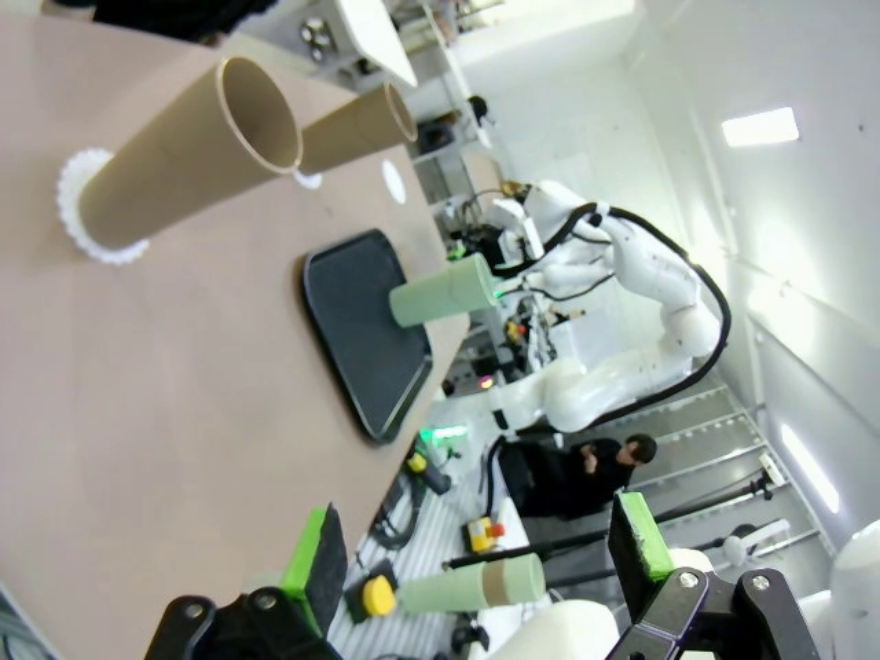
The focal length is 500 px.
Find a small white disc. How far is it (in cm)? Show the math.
Location: (395, 180)
Edges: (384, 161), (404, 202)
Size in pixels = √((404 − 384)² + (202 − 161)²) = 46 px
Real size ≈ 9.9 cm
Depth = focal length × real size ÷ size in pixels = 500 × 9.9 ÷ 46 = 107.6 cm
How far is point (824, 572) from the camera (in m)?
2.237
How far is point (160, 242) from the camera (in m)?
0.374
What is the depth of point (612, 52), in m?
4.125
